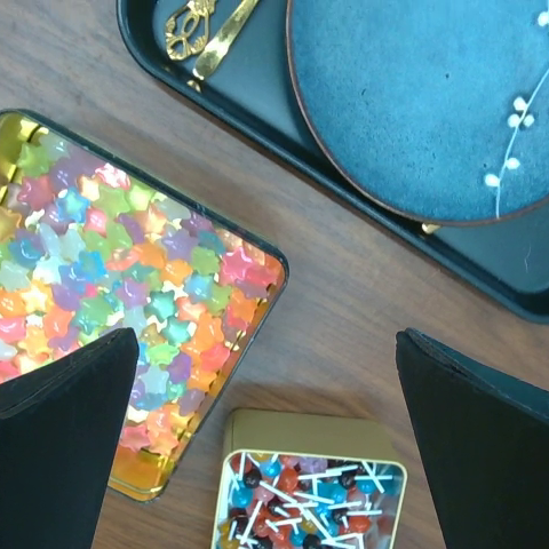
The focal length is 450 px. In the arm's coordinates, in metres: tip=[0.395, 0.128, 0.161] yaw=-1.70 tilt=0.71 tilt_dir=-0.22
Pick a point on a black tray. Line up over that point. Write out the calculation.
Black tray: at (548, 262)
Spot straight below the gripper: (250, 274)
Error right in the image ≈ 0.204 m
Error up in the image ≈ 0.003 m
Image right, in the arm's axes = (cos(yaw), sin(yaw)) = (cos(-1.70), sin(-1.70)) = (-0.129, -0.992)
Image up, in the arm's axes = (-sin(yaw), cos(yaw)) = (0.992, -0.129)
Move = error right · image right + error up · image up = 0.204 · (-0.129, -0.992) + 0.003 · (0.992, -0.129) = (-0.023, -0.203) m
Target = tip + move = (0.395, 0.128) + (-0.023, -0.203) = (0.372, -0.075) m
Distance to move = √((-0.023)² + (-0.203)²) = 0.204 m
Lined up already (within 0.02 m)? 0.204 ≥ 0.02, so no
